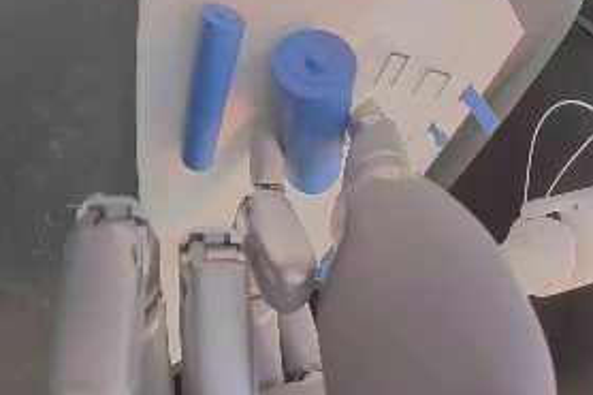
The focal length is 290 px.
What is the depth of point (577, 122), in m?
0.533
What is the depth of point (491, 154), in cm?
67.8
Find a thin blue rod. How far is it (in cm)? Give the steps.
Pixel: (212, 82)
Edge pixels: (199, 168), (225, 6)
Apparent size = sqrt((225 - 199)**2 + (168 - 6)**2) = 164 px
True size ~ 4.9 cm
Distance from the camera = focal length * true size / apparent size = 290 * 4.9 / 164 = 8.7 cm
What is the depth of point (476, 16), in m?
0.190
